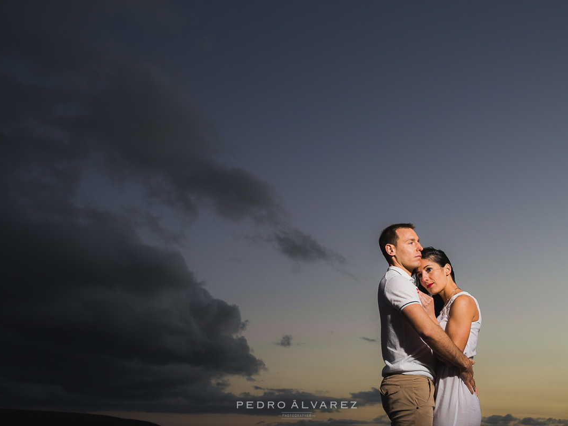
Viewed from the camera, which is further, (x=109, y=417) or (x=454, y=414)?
(x=109, y=417)

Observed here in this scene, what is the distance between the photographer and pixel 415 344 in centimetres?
413

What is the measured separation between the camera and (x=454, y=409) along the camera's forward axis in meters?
4.19

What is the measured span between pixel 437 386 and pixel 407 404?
25.4 inches

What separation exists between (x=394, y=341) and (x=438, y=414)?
0.90 meters

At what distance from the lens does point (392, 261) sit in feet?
15.5

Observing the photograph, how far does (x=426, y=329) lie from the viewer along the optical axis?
3.79 metres

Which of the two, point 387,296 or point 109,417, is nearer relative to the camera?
point 387,296

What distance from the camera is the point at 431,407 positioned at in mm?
4045

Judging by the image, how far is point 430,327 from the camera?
3.80 m

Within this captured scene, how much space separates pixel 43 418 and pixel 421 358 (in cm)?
656

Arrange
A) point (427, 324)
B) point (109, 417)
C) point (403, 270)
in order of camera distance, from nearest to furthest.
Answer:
point (427, 324) → point (403, 270) → point (109, 417)

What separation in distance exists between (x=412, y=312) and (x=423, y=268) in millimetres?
1325

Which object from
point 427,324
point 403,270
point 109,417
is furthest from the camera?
point 109,417

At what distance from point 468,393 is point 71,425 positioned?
6443 millimetres

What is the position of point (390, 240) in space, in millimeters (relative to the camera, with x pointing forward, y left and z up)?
(4802, -1243, -333)

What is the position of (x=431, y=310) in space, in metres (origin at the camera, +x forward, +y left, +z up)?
(4.46, -1.61, -1.08)

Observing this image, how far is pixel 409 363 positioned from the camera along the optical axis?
4049mm

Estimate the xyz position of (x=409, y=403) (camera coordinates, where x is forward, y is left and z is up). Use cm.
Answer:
(392, -120, -183)

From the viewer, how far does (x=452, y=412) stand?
4184 millimetres

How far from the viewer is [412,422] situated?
3.91 m

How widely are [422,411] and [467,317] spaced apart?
3.64 ft

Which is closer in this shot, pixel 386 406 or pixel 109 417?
pixel 386 406
